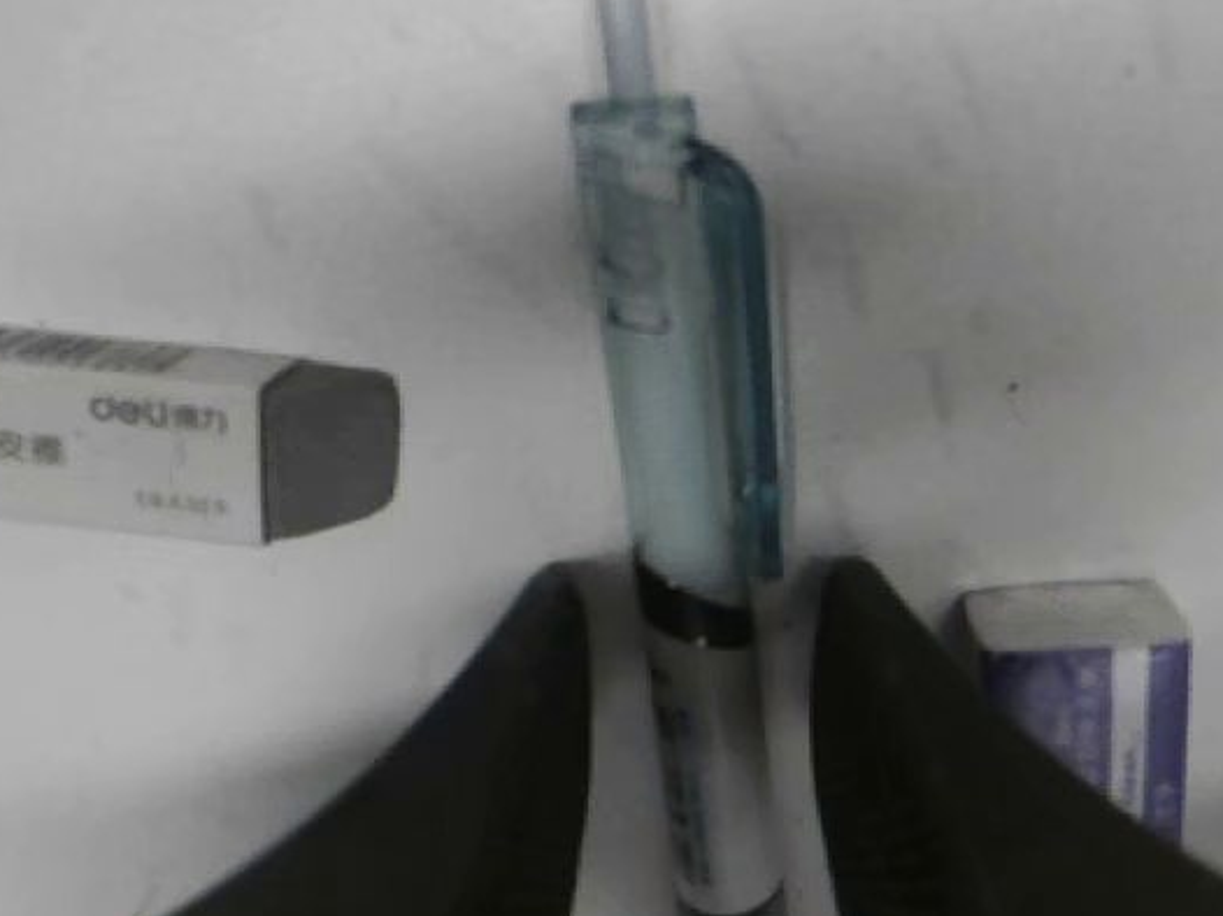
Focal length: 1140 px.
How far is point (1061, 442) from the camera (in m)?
0.110
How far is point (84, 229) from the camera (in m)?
0.106
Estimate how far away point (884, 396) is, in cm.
10.9
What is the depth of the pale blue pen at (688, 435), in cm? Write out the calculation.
Real span ≈ 1.6 cm
Edge pixels: (620, 445), (784, 422)
Span in the image = √((784 - 620)² + (445 - 422)²) = 166 px
Distance from the camera = focal length × real span / span in the image = 1140 × 1.6 / 166 = 11.0 cm
